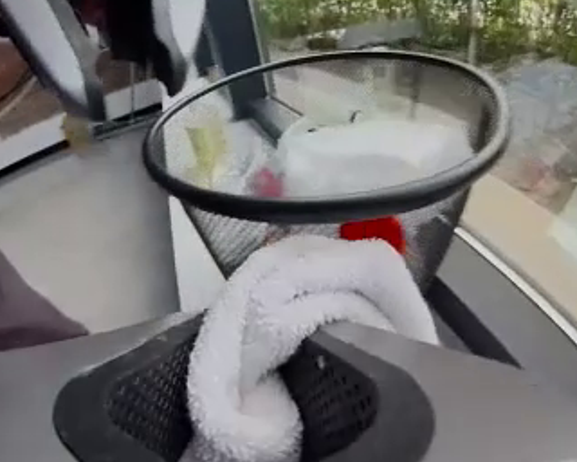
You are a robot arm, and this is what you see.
### How far off is pixel 356,302 from whoever took this picture in inches? Roughly is fine. Reply in plain English.
Looks like 4 inches.

### 5 inches: is the cloth at 269,307 farther than that from the camera?
No.

### Distance of pixel 255,340 from the lens in inches? Roughly is fine. Reply in plain English.
3 inches from the camera.

### Less than 2 inches between the lens and pixel 307,262?
No.

### What depth would a depth sensor at the camera report for pixel 35,47 in inches? Roughly is fine. Reply in plain English.
It's about 2 inches away.

### what is distance between the cloth at 269,307 and pixel 40,6
(in inches) Roughly is fine. Reply in plain English.
My estimate is 6 inches.

### For this image, determine the depth of pixel 40,6. (in inches) Roughly is fine. Reply in plain English.
That's 2 inches.

### Please report the distance between the lens and pixel 323,343. (in inches) Roughly is fine. Reply in plain English.
The camera is 3 inches from pixel 323,343.

